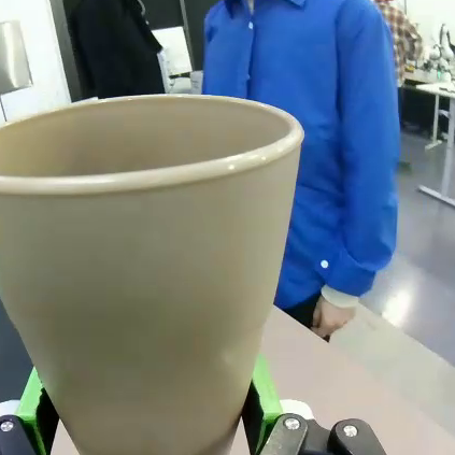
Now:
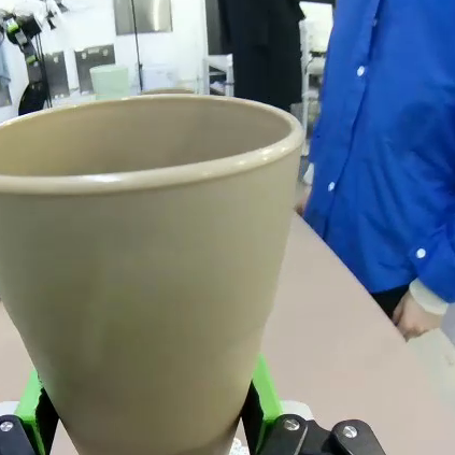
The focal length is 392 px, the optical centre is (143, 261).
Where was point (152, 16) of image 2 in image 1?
[11, 74]
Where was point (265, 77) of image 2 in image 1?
hidden
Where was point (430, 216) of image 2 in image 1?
[326, 232]
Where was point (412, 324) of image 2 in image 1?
[332, 321]
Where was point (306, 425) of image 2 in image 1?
on the gripper
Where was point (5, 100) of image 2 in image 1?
out of view
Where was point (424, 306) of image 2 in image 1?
[338, 304]
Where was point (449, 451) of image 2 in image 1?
[393, 415]
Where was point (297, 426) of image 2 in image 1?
on the gripper
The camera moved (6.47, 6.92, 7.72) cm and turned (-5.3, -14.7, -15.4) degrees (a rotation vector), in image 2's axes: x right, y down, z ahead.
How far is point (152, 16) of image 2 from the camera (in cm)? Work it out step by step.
Same point in image 1: (11, 74)
Lens distortion: too large to triangulate
Depth by eye ~ 347.0 cm
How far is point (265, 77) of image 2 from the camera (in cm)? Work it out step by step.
Same point in image 1: hidden, so can't triangulate
Depth by eye ~ 202.5 cm
